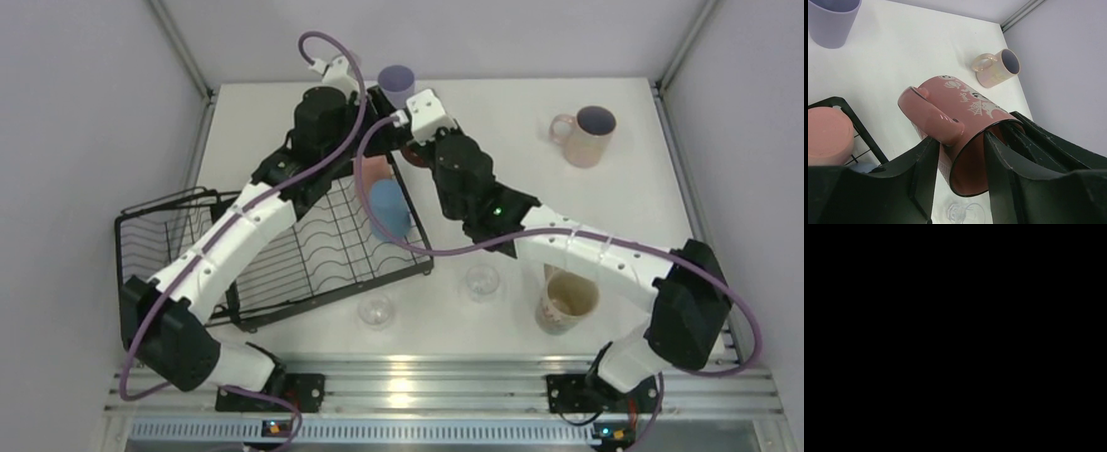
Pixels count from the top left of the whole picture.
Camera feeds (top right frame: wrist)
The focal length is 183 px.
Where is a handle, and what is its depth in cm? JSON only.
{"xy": [936, 122], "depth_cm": 12.9}
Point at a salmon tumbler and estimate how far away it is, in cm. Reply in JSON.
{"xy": [827, 131], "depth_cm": 20.8}
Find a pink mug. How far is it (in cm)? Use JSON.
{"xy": [962, 100], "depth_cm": 16.4}
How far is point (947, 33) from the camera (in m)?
0.582
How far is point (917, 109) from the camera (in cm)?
13.5
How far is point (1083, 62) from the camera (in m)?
0.619
